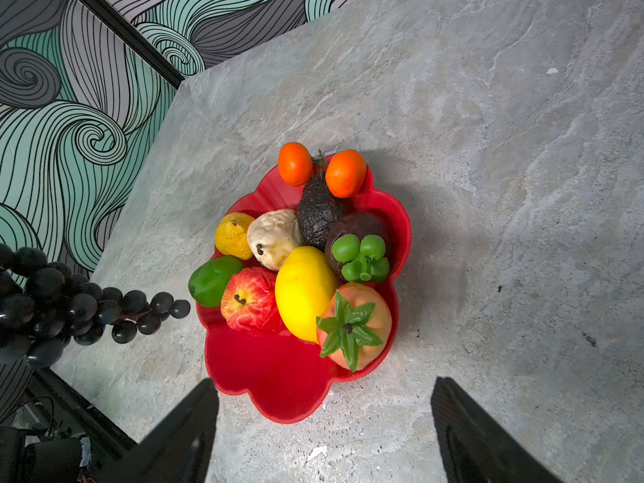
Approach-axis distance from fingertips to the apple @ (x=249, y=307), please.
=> Roughly 147 millimetres.
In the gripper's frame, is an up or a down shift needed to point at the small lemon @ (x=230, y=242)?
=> Down.
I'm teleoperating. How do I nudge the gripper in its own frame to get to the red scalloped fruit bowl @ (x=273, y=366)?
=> 49 millimetres to the left, 145 millimetres down, 131 millimetres forward.
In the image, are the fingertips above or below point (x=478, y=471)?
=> Above.
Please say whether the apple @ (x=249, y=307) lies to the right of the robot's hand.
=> Nope.
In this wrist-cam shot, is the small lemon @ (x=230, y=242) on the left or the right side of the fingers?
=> Left.
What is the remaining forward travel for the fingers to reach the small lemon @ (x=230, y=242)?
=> Roughly 221 millimetres.
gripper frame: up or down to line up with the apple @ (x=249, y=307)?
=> Down.
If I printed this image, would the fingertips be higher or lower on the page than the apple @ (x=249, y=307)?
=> Lower.
